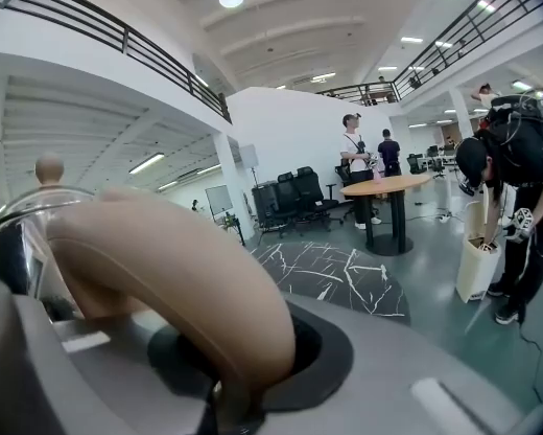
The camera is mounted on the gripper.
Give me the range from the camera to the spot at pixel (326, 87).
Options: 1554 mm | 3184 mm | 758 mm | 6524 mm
6524 mm

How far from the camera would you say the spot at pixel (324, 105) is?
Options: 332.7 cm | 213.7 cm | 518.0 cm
332.7 cm

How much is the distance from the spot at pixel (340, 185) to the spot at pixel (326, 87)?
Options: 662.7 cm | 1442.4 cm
662.7 cm

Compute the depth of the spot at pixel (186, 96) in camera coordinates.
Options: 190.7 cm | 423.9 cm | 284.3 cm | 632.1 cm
190.7 cm

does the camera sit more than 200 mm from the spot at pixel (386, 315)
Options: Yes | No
Yes

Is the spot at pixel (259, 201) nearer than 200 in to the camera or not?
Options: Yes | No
Yes

